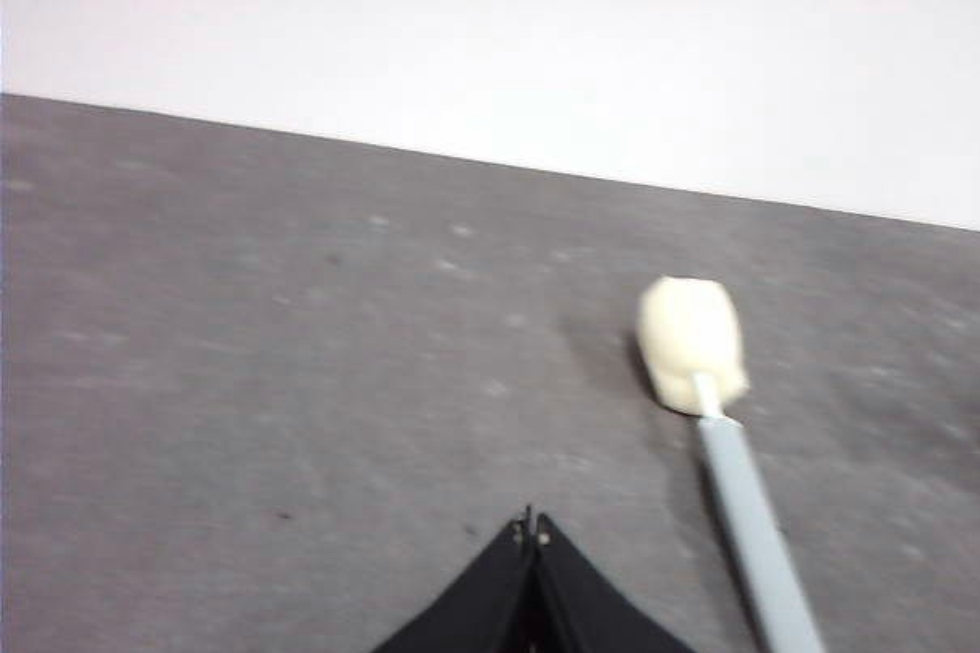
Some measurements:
Where does the brush handle at column 783, row 614 sit laterally compared with the fingertips? Roughly is fine.
=> Right 95 millimeters.
Relative to the claw's center line in the wrist camera, how far up or down is the brush handle at column 783, row 614? Roughly is fine.
=> Down 106 millimeters.
how far till the fingertips are even with the brush handle at column 783, row 614
Roughly is fine.
=> Approximately 117 millimeters.
